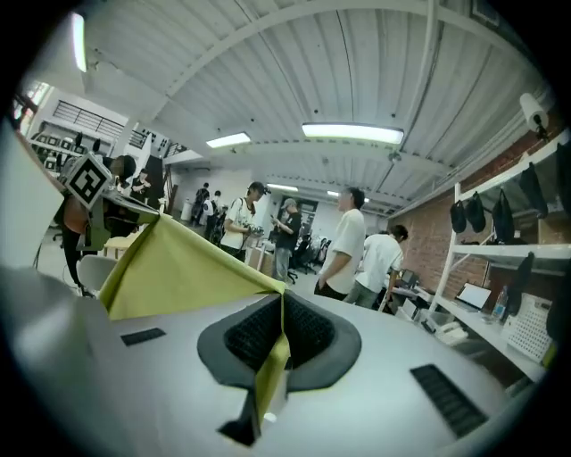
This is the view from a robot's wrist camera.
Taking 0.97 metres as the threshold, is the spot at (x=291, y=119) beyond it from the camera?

Yes.

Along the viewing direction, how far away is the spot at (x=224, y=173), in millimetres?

Close to 4575 millimetres.

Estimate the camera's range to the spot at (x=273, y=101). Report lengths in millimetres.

Approximately 1506 millimetres.

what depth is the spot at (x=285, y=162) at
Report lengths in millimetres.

That's 3385 millimetres.

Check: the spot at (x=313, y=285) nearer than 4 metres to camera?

Yes.

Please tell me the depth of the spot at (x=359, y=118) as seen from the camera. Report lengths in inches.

Looks like 53.7 inches.

